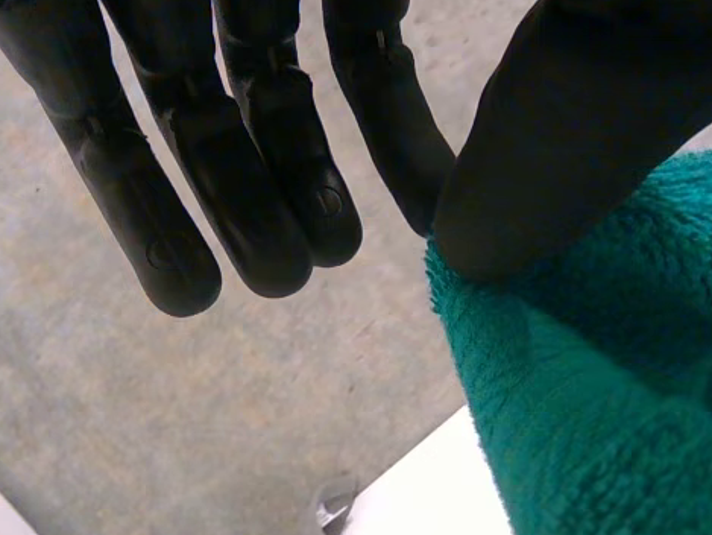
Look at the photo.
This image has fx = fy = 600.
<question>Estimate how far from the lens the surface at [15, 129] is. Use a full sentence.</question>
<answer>Along the camera's viewing axis, the surface at [15, 129] is 62.2 centimetres out.</answer>
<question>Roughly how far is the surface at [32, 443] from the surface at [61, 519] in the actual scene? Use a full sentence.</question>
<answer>Going straight from the surface at [32, 443] to the surface at [61, 519] covers 8.9 centimetres.</answer>
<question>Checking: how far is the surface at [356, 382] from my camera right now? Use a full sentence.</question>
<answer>From where the picture was taken, the surface at [356, 382] is about 67.8 centimetres away.</answer>
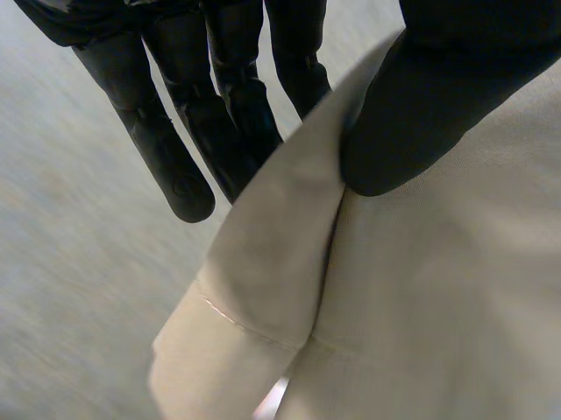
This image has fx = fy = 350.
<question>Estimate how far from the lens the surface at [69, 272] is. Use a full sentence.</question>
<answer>Along the camera's viewing axis, the surface at [69, 272] is 55.0 centimetres out.</answer>
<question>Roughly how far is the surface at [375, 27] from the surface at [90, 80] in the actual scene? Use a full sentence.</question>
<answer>Going straight from the surface at [375, 27] to the surface at [90, 80] covers 58.0 centimetres.</answer>
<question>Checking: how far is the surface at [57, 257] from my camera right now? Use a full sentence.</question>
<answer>From where the picture was taken, the surface at [57, 257] is about 54.5 centimetres away.</answer>
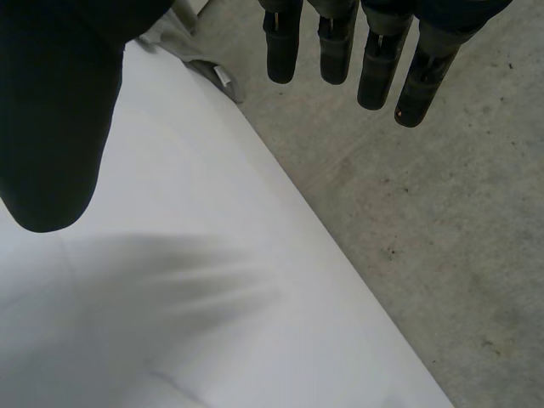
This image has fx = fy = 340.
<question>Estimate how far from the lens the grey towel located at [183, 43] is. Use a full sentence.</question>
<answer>Along the camera's viewing axis, the grey towel located at [183, 43] is 68.6 centimetres out.</answer>
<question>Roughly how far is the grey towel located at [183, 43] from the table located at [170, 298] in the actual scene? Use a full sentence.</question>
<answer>Going straight from the grey towel located at [183, 43] to the table located at [170, 298] covers 61.3 centimetres.</answer>
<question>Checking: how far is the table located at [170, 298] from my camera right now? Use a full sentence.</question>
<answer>From where the picture was taken, the table located at [170, 298] is about 22.6 centimetres away.</answer>
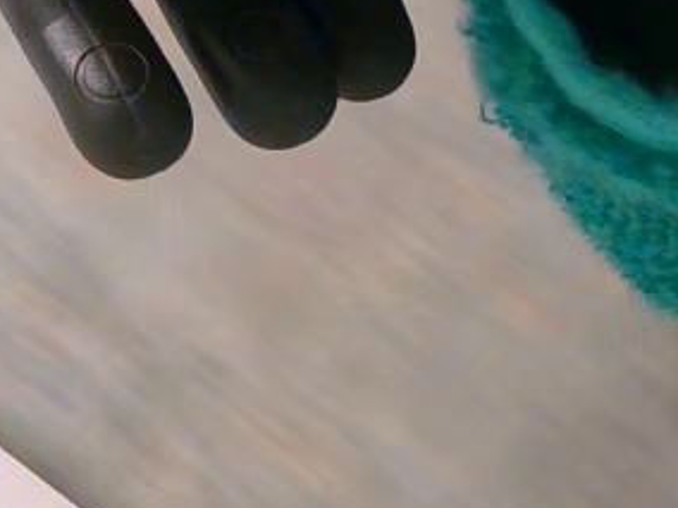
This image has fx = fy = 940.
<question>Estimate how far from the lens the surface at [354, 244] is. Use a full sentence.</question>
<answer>Along the camera's viewing axis, the surface at [354, 244] is 56.6 centimetres out.</answer>
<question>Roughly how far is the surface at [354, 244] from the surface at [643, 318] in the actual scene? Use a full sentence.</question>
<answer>Going straight from the surface at [354, 244] to the surface at [643, 318] covers 17.5 centimetres.</answer>
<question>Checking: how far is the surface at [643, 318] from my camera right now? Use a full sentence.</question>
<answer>From where the picture was taken, the surface at [643, 318] is about 55.0 centimetres away.</answer>
